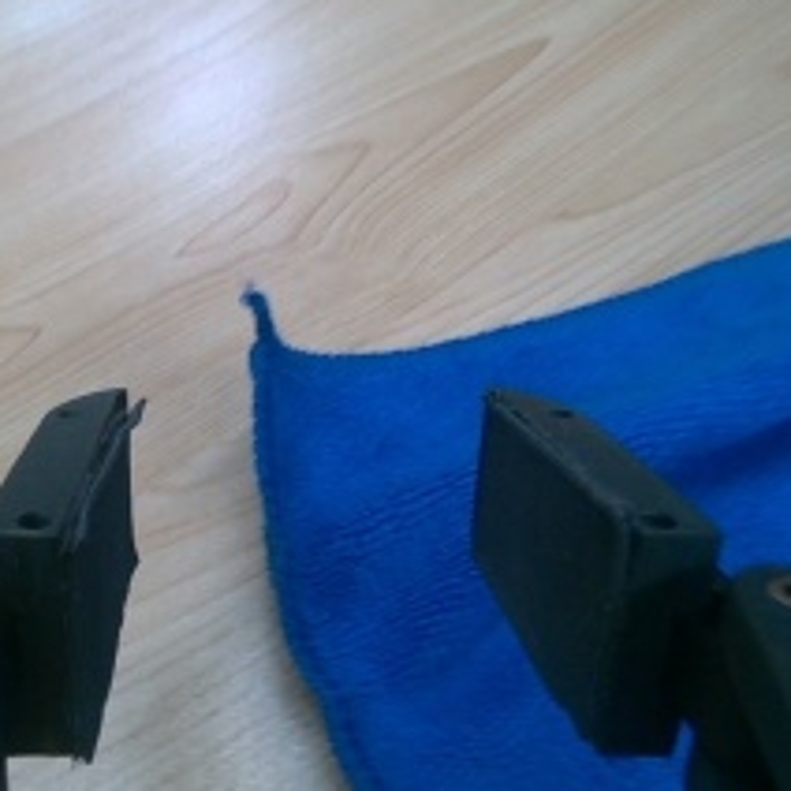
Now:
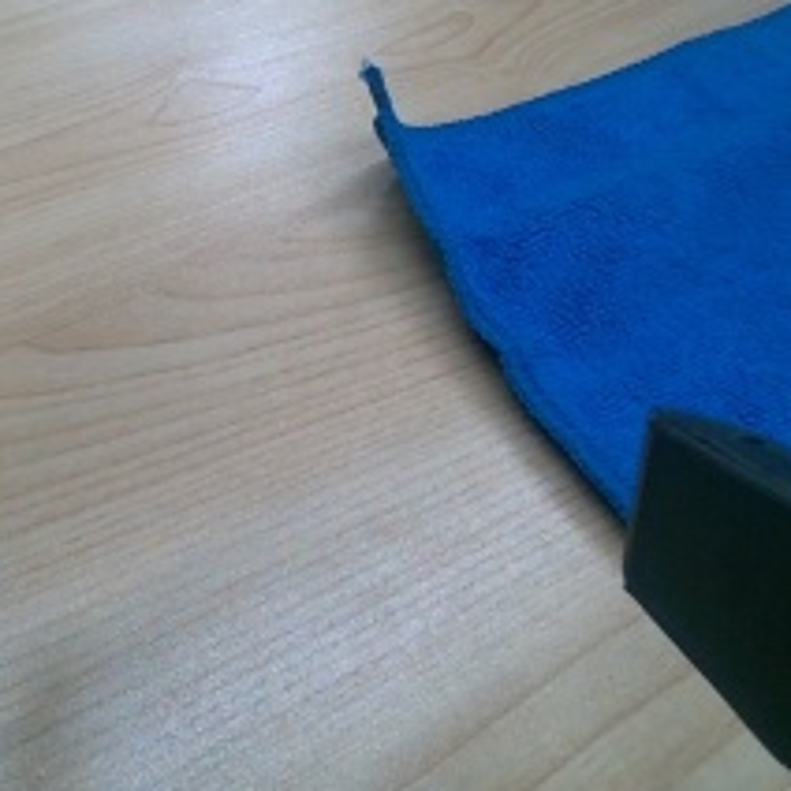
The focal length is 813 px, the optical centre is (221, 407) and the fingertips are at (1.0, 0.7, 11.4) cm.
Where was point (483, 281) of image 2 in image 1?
[312, 588]
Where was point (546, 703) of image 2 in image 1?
out of view
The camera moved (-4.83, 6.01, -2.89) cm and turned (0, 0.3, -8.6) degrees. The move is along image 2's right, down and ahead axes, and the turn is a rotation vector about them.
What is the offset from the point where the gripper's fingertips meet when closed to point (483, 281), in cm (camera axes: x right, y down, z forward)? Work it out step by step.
Same point in image 1: (312, 588)
Lens distortion: small
Without the rotation = (312, 588) rotated by (0, -0.3, 8.6) degrees = (280, 599)
Shift in y = 599 - 281 = 318 px
Pixels from centre = 599 - 407 = 192 px
Depth = (focal length * move down - pixels from centre * move ahead) / shift = (813 * 6.01 - 192 * (-2.89)) / 318 = (4886.13 - (-554.88)) / 318 = 5441.01 / 318 = 17.1 cm
Right of the camera = (x - centre x) * depth / focal length = (483 - 221) * 17.1 / 813 = 5.5 cm
Down from the camera = (y - centre y) * depth / focal length = (281 - 407) * 17.1 / 813 = -2.7 cm
Offset = (right, down, depth) - fingertips = (5.5, -2.7, 17.1) - (1.0, 0.7, 11.4) = (4.5, -3.4, 5.7) cm
Between the fingers? no
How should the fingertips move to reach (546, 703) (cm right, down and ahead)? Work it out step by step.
Same point in image 1: out of view, so can't triangulate
Estimated depth ~ 12.7 cm
Right of the camera = (x - centre x) * depth / focal length = (546 - 221) * 12.7 / 813 = 5.1 cm
Down from the camera = (y - centre y) * depth / focal length = (703 - 407) * 12.7 / 813 = 4.6 cm
Offset = (right, down, depth) - fingertips = (5.1, 4.6, 12.7) - (1.0, 0.7, 11.4) = (4.1, 3.9, 1.3) cm
Between the fingers? no
